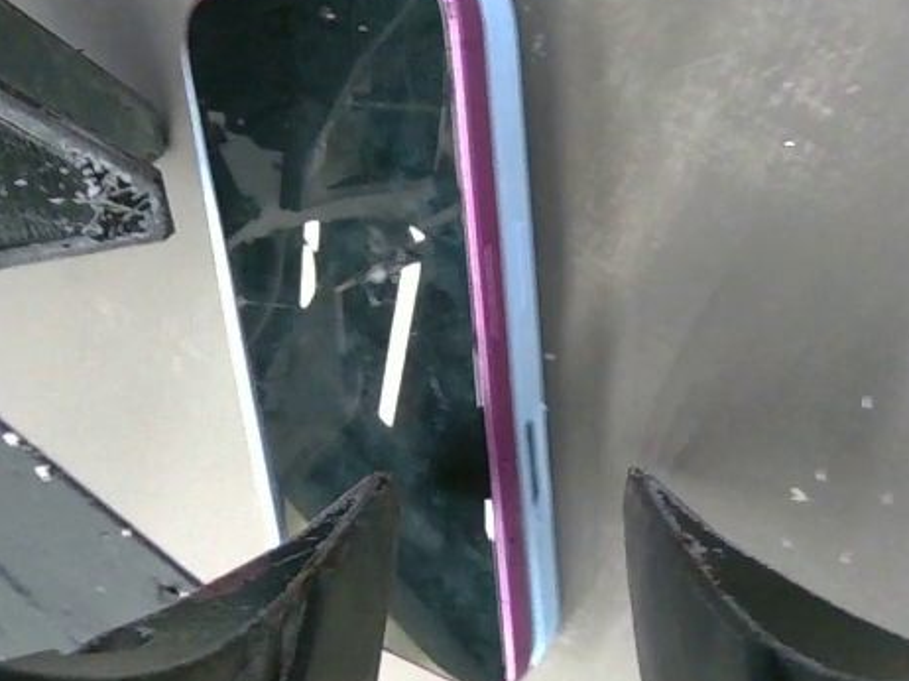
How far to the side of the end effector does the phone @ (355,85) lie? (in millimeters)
left: 26 millimeters
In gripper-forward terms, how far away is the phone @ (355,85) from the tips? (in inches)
~1.7 inches
